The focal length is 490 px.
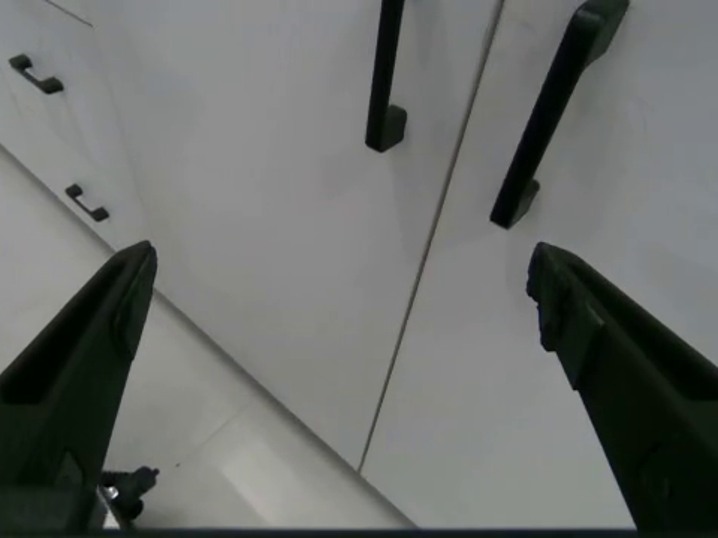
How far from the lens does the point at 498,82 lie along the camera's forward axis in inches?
8.54

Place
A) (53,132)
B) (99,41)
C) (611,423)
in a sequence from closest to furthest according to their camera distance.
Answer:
(611,423) → (99,41) → (53,132)

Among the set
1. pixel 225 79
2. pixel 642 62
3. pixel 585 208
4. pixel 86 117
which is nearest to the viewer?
pixel 642 62

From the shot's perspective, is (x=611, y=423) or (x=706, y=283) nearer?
(x=611, y=423)

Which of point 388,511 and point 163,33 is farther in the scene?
point 388,511

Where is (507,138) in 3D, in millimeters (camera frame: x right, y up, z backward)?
(66, 59, -228)

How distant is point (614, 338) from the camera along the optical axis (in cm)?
9.1

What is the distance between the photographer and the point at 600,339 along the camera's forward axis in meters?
0.10

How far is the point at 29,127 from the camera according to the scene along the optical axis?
772 millimetres

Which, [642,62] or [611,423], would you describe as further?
[642,62]

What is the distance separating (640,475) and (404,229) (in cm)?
23.0

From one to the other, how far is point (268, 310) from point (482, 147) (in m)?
0.33

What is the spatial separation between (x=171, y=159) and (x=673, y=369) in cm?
47.4

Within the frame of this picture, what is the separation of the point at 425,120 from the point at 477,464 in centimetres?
28.0

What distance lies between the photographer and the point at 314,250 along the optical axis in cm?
38.7

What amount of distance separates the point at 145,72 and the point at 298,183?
0.19 metres

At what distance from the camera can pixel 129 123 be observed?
0.50 m

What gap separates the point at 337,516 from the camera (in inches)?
26.24

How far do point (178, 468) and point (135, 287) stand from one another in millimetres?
694

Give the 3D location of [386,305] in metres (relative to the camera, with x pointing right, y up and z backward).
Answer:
(0.019, -0.027, -0.362)

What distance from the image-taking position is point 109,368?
94 mm

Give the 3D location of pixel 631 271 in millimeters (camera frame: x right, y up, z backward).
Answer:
(118, -1, -224)

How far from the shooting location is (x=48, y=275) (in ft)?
2.85
